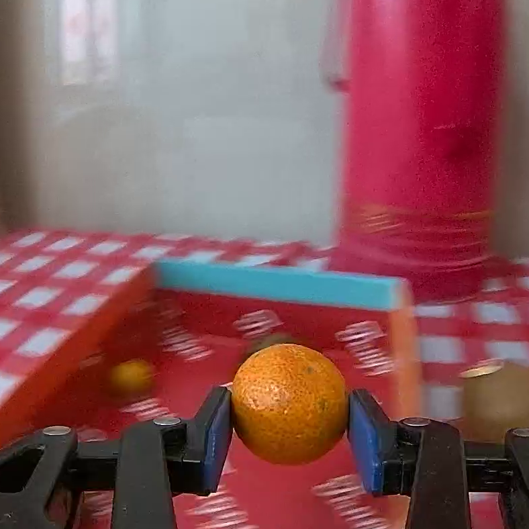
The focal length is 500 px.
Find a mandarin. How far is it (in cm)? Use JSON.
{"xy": [289, 403], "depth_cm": 12.6}
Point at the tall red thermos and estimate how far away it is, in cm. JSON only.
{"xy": [418, 83], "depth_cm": 34.3}
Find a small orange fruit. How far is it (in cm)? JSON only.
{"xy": [131, 376], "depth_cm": 27.5}
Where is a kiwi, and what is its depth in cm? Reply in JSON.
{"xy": [505, 398], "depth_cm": 23.5}
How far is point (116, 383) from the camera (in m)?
0.27
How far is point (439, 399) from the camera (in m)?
0.29
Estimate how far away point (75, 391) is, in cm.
24.0
